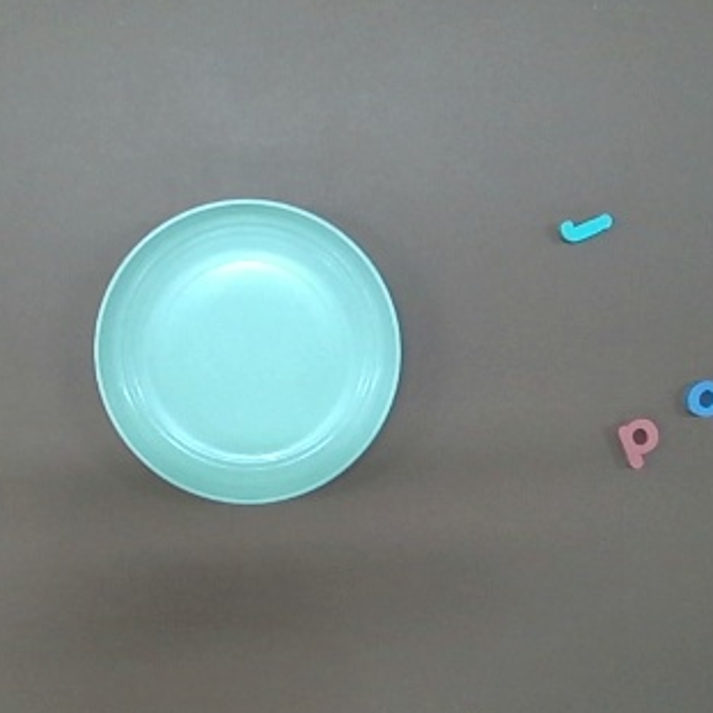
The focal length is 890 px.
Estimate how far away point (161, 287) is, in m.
0.58
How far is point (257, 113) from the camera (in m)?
0.57
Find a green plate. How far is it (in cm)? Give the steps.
Location: (246, 331)
Endpoints: (95, 351), (400, 351)
Size in the image = 400 - 95 = 305 px
True size ~ 19.7 cm
Distance from the camera = focal length * true size / size in the image = 890 * 19.7 / 305 = 57.5 cm
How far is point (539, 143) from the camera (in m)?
0.57
